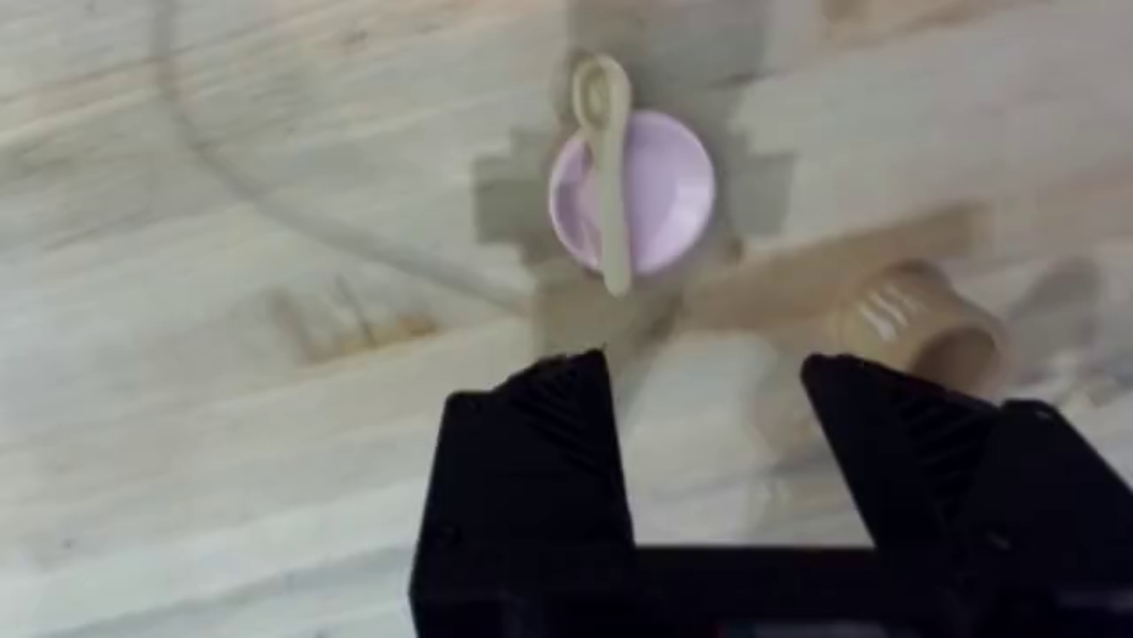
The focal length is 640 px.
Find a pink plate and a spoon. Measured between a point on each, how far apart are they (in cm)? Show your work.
Pink plate: pixel (632, 192), depth ≈ 31.4 cm
Spoon: pixel (606, 163), depth ≈ 29.4 cm
Gap in the image plane ≈ 1.7 cm
Depth gap = 31.4 − 29.4 = 2.0 cm
Straight-line distance = √(gap in the image plane² + depth gap²) = √(1.7² + 2.0²) = 2.6 cm
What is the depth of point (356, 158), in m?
0.295
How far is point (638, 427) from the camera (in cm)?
38.5
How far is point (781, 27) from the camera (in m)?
0.288
